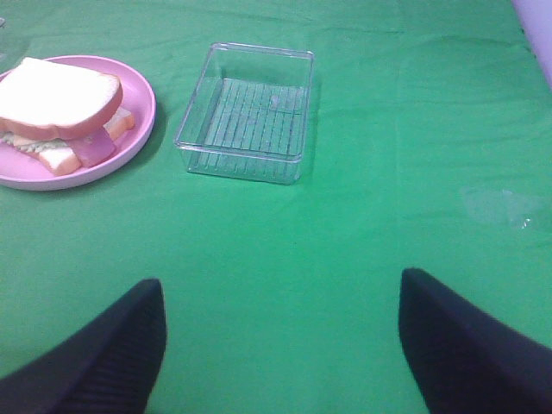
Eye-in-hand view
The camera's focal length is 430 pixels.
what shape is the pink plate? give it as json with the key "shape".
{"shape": "round"}
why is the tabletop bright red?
it isn't red, the tabletop is green.
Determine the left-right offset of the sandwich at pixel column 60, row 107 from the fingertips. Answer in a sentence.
In the left-right direction, the sandwich at pixel column 60, row 107 is displaced from the claw by 21 centimetres left.
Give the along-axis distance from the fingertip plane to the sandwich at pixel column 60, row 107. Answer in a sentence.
Along where the gripper points, the separation between its tips and the sandwich at pixel column 60, row 107 is 35 centimetres.
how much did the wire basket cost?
can't tell from a photo
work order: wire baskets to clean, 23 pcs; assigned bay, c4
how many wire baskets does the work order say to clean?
23 pcs
